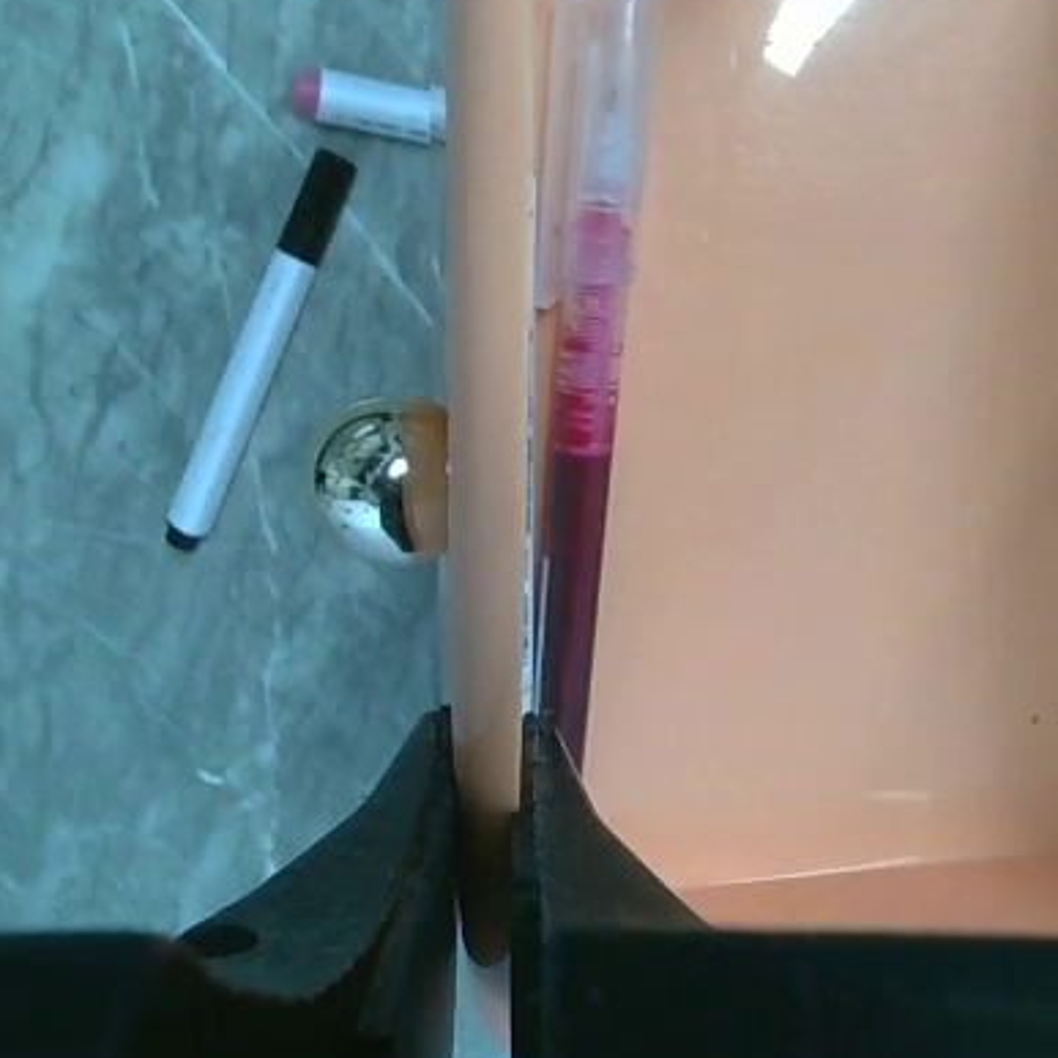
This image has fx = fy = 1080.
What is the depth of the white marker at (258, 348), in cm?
31.6
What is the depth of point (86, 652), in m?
0.337
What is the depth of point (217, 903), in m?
0.382
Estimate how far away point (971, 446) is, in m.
0.206
